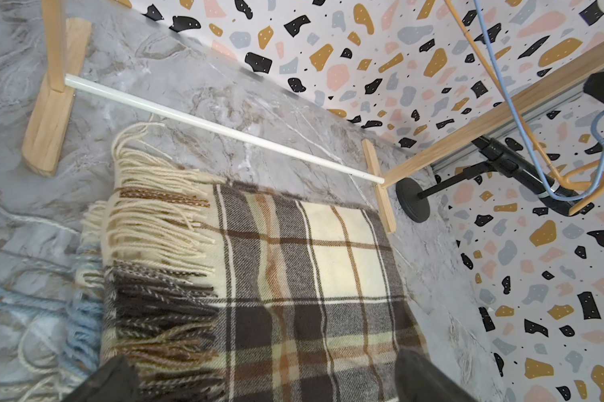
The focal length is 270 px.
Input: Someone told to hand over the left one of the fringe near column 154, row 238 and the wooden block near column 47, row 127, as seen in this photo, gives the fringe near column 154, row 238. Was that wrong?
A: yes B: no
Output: A
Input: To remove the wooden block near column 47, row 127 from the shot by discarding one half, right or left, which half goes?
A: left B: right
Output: A
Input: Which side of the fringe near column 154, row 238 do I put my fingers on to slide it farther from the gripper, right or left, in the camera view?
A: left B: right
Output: B
